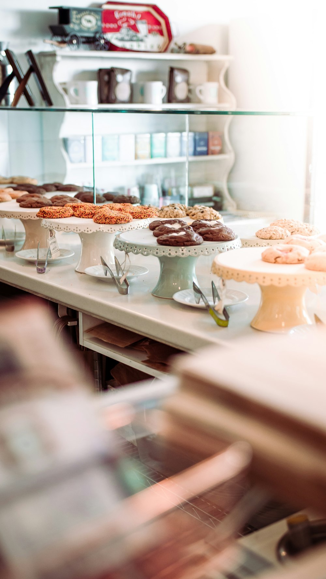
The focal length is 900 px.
I'd like the distance from the camera to the spot at x=254, y=392. Reply in plain English.
From the lens, the spot at x=254, y=392 is about 3.5 feet away.

Is the separation between the scalloped edge cake stand at x=171, y=259 and the camera under 11 feet? Answer yes or no.
yes

From the camera's point of view, how much farther is the white ceramic plate at x=208, y=293 than the spot at x=93, y=408? Reply in plain English.
The difference in camera distance, the white ceramic plate at x=208, y=293 minus the spot at x=93, y=408, is 3.0 feet.

